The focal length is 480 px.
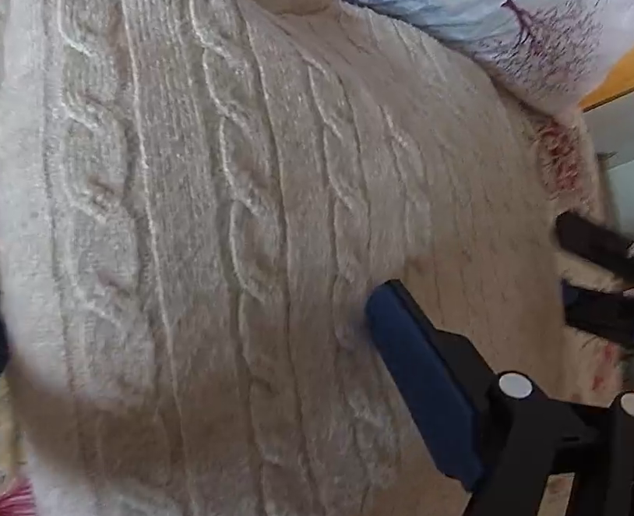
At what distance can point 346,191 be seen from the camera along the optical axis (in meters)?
0.122

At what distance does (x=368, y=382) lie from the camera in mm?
119

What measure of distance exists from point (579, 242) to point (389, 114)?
4.38 inches

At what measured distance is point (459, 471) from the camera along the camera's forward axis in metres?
0.079

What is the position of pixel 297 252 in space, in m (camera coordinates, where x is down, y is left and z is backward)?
(-0.001, 0.004, -0.107)

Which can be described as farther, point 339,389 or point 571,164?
point 571,164

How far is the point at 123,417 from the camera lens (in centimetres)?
7.8

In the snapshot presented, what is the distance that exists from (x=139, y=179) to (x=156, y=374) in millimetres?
37

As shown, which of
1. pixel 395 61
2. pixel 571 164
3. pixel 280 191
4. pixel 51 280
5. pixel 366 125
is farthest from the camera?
pixel 571 164

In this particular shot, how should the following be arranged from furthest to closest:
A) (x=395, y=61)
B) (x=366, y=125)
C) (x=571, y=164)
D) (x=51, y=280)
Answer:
(x=571, y=164)
(x=395, y=61)
(x=366, y=125)
(x=51, y=280)

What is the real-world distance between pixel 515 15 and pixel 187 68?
204 millimetres

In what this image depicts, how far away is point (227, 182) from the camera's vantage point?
96mm

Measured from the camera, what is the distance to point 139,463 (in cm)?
7.8

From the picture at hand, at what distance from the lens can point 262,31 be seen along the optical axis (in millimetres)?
112

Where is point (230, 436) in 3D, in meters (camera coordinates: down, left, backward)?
(0.036, 0.015, -0.090)

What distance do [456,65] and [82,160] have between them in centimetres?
18.6

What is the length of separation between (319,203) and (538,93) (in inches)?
10.59

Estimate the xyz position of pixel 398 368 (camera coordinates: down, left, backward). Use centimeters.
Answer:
(2.5, -1.9, -10.8)

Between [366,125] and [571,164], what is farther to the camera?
[571,164]

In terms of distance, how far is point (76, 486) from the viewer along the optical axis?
7.4 cm

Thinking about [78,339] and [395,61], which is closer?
[78,339]

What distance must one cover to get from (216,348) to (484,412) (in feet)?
0.170

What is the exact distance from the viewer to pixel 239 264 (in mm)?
96
